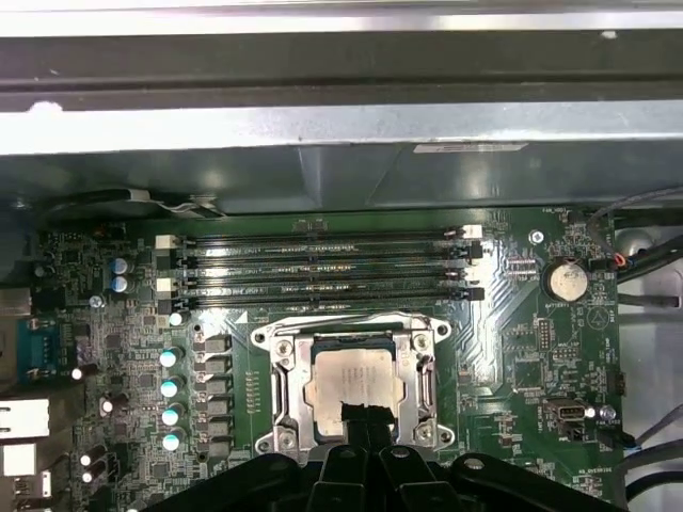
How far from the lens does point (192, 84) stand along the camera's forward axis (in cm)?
7.0

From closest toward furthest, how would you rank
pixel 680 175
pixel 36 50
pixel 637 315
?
pixel 36 50 < pixel 680 175 < pixel 637 315

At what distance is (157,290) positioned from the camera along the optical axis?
202 mm

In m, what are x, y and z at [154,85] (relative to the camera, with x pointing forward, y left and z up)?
(0.069, 0.031, 0.029)

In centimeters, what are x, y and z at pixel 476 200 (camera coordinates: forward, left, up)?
(20.6, -6.7, 3.0)

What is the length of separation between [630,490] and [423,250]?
17.8 cm

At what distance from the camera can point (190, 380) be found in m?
0.219

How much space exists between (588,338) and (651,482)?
0.090m

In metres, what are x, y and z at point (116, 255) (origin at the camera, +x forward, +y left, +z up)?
(0.219, 0.116, 0.003)

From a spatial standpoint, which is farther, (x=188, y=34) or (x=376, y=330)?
(x=376, y=330)

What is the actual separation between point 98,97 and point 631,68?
91mm

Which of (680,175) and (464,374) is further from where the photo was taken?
(464,374)

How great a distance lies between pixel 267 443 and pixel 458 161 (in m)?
0.170

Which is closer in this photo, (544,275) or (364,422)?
(364,422)

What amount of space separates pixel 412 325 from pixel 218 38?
177 millimetres

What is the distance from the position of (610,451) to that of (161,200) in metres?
0.264

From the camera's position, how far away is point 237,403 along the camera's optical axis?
0.721ft

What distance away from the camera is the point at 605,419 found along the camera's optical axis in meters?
0.225

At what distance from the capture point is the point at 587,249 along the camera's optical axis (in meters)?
0.227

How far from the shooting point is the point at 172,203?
0.640 ft

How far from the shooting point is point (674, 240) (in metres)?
0.238

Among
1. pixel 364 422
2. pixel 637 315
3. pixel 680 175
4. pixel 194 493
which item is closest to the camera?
pixel 194 493

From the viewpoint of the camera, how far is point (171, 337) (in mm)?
219
